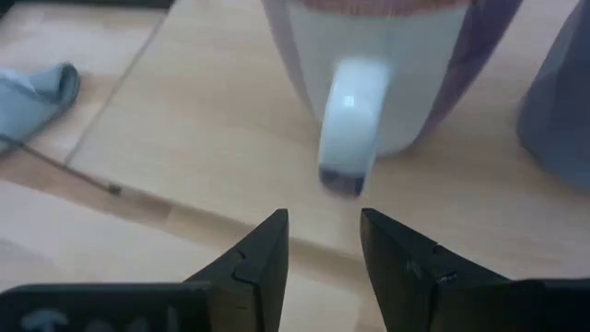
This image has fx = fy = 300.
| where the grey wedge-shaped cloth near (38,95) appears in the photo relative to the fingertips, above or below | above |
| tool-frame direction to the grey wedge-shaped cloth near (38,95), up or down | up |
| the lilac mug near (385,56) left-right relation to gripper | right |
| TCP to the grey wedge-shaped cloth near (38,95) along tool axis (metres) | 0.183 |
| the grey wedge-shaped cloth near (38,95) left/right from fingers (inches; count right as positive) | -9.8 |
